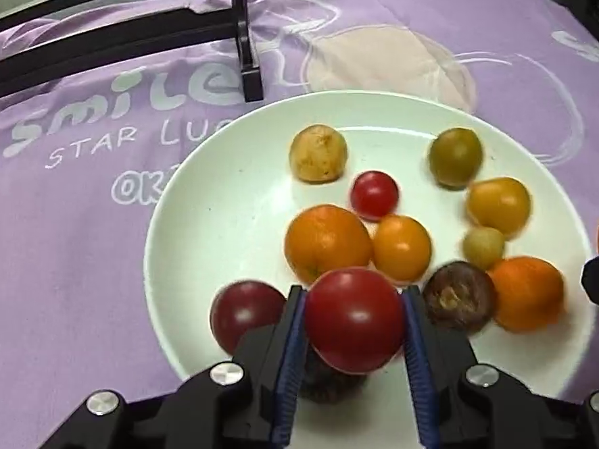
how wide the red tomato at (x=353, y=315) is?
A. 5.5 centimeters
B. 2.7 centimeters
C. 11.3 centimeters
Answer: B
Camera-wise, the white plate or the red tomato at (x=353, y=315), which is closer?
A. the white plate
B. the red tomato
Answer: B
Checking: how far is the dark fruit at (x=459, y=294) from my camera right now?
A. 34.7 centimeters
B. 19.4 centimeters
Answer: B
